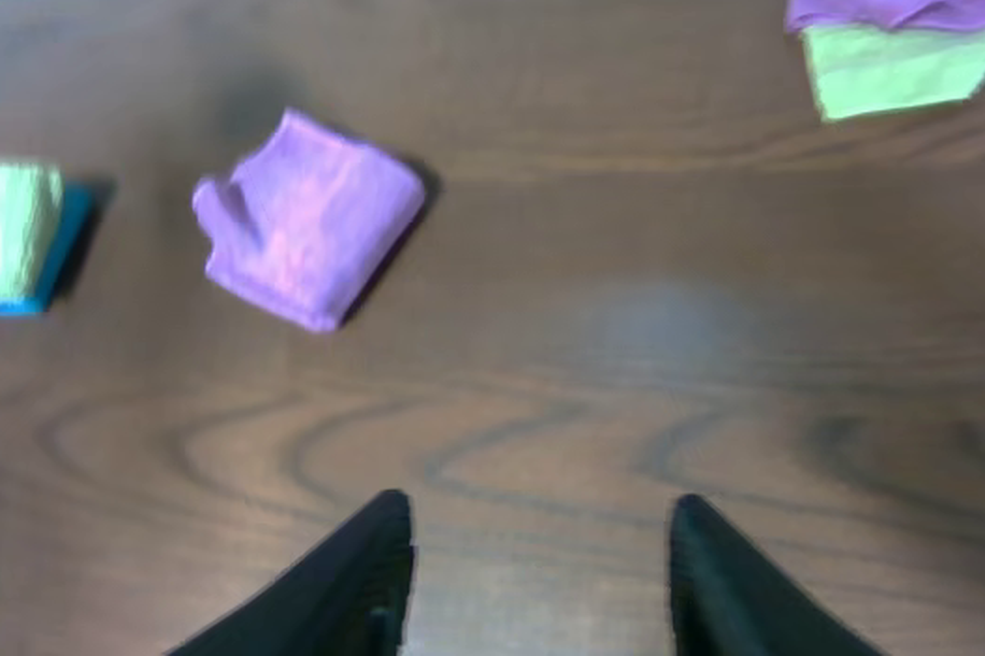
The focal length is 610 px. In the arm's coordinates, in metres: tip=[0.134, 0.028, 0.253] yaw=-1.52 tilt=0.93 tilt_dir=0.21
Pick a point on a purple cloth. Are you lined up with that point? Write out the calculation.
Purple cloth: pixel (313, 208)
Going straight down, the gripper lands at: (646, 609)
Offset right in the picture ≈ -0.219 m
Offset up in the picture ≈ 0.265 m
Picture right, in the arm's axes = (cos(yaw), sin(yaw)) = (cos(-1.52), sin(-1.52)) = (0.051, -0.999)
Picture up, in the arm's axes = (-sin(yaw), cos(yaw)) = (0.999, 0.051)
Move = offset right × picture right + offset up × picture up = -0.219 × (0.051, -0.999) + 0.265 × (0.999, 0.051) = (0.254, 0.232) m
Goal = tip + move = (0.134, 0.028) + (0.254, 0.232) = (0.388, 0.260) m
Length of the move = √(0.254² + 0.232²) = 0.344 m
Lined up (within 0.02 m)? 0.344 ≥ 0.02, so no
